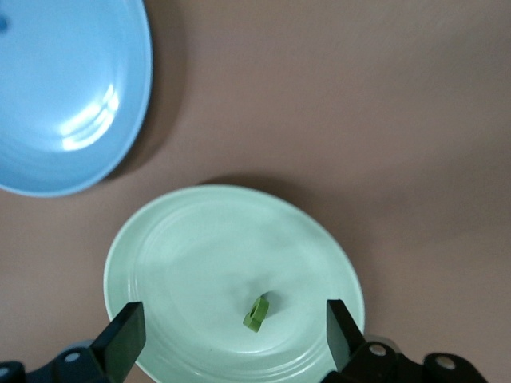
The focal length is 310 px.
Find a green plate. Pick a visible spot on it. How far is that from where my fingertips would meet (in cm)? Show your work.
Where the fingertips would meet: pixel (236, 305), depth ≈ 16.4 cm
Green plate: pixel (203, 250), depth ≈ 24.3 cm
Ahead = object depth - fingertip depth = 24.3 - 16.4 = 7.9 cm
Right of the fingertips ≈ -3.2 cm
Down from the fingertips ≈ -1.4 cm
Distance = √(ahead² + right² + down²) = √(7.9² + (-3.2)² + (-1.4)²) = 8.6 cm
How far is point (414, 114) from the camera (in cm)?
19.7
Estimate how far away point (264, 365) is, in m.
0.263
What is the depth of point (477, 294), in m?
0.222
